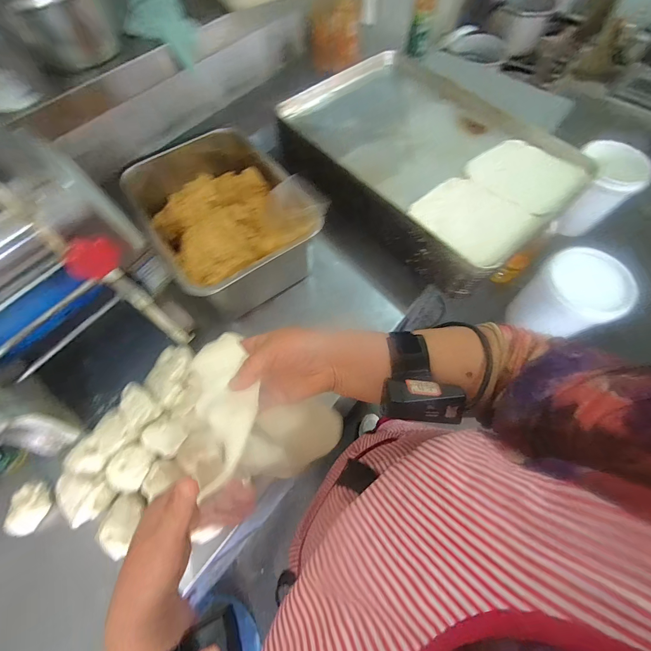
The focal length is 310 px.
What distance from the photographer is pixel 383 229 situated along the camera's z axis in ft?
2.12

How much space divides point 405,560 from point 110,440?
0.47m

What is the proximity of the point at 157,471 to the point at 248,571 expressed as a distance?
88.1cm

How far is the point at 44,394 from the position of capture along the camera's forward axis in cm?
50.0

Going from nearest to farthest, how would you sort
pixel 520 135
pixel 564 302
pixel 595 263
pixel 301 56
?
1. pixel 520 135
2. pixel 301 56
3. pixel 564 302
4. pixel 595 263

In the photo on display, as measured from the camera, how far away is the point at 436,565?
23.1 centimetres

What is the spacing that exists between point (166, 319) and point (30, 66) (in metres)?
0.43

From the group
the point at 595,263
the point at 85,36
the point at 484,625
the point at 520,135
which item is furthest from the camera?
the point at 595,263

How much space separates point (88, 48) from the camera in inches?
18.47

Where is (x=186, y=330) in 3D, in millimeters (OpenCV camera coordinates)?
(-248, 8, 556)

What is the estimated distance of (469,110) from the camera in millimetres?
750

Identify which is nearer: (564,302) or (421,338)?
(421,338)

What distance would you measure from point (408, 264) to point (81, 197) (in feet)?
1.77

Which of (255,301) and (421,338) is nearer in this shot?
(421,338)

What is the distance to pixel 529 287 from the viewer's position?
4.263ft

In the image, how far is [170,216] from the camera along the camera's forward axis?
572 mm

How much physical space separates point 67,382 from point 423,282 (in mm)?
701

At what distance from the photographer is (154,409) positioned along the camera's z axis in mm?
500

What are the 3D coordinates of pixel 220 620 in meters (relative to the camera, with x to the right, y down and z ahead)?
(-0.088, 0.249, 0.263)

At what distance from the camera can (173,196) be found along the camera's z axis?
59.1 cm

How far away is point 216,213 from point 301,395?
0.45m

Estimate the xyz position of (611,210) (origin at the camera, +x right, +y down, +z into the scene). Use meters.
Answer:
(1.357, -0.544, 1.477)

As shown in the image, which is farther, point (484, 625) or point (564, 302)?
point (564, 302)
